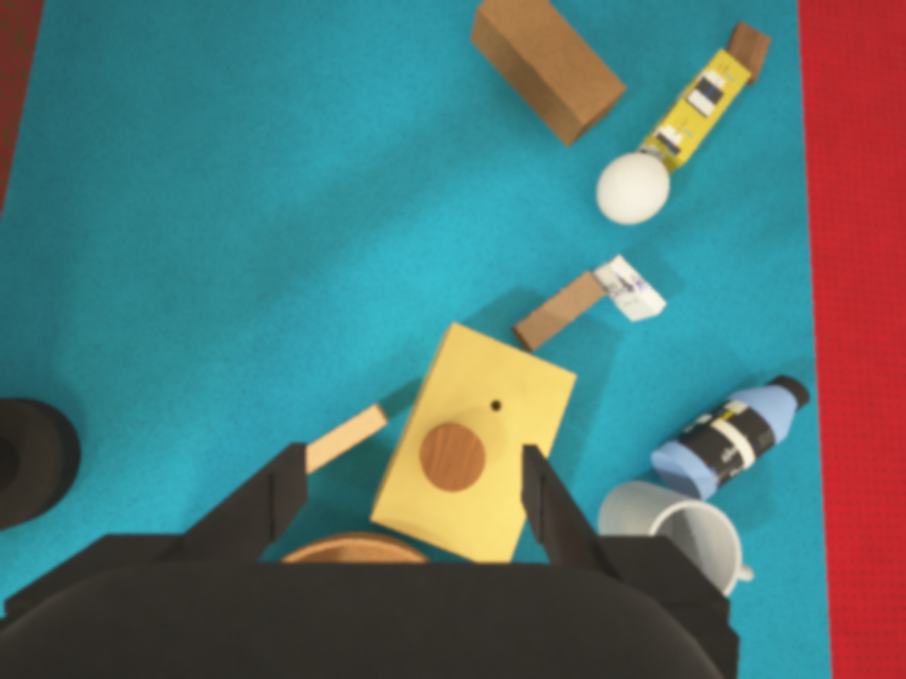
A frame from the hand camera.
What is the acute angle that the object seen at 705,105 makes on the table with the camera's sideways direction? ~51 degrees
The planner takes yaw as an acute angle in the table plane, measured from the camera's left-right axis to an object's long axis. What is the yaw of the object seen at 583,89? ~47 degrees
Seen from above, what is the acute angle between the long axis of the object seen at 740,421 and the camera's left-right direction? ~32 degrees
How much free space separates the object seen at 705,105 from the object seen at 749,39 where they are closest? ~3.0 cm
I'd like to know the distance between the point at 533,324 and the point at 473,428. ~10.9 cm
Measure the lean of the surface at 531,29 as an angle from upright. ~90 degrees
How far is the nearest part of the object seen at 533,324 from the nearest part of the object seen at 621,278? ~0.5 cm
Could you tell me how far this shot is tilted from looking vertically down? ~10 degrees
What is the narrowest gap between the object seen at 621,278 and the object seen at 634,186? ~3.6 cm
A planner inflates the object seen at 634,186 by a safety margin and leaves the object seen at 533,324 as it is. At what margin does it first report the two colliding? ~5.0 cm
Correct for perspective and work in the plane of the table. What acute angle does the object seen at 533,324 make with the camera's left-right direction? ~37 degrees
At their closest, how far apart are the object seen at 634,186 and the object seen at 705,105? ~1.5 cm
